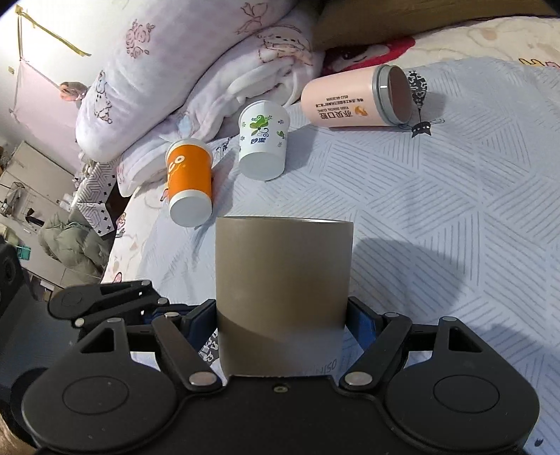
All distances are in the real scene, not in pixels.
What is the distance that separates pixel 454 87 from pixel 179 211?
36.7 centimetres

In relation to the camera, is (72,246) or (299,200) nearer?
(299,200)

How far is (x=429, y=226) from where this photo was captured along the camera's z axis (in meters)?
0.166

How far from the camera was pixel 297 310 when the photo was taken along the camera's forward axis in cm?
9.9

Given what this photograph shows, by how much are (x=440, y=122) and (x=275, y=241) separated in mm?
209

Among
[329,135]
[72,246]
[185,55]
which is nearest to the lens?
[329,135]

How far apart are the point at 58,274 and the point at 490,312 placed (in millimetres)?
2787

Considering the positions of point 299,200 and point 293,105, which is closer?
point 299,200

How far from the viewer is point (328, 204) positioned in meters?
0.239

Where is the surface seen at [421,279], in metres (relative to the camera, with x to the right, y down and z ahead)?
(0.094, 0.033, 0.153)

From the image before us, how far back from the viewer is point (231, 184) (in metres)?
0.368

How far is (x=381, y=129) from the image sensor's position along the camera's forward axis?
24.2 centimetres

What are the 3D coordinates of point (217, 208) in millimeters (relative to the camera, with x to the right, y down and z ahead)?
(-87, -27, 361)

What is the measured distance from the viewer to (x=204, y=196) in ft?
1.107

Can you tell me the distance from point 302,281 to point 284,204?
0.600ft

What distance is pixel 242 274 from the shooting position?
0.334 ft

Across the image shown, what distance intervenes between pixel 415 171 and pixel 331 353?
162 mm

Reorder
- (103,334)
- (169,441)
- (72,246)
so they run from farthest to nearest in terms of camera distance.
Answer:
(72,246) > (103,334) > (169,441)

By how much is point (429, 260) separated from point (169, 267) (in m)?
0.338

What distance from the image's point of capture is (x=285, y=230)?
0.099 m

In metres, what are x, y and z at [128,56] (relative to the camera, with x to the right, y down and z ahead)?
(-0.266, -0.308, 0.333)

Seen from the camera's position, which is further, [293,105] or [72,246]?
[72,246]

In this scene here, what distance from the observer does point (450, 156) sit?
0.585ft
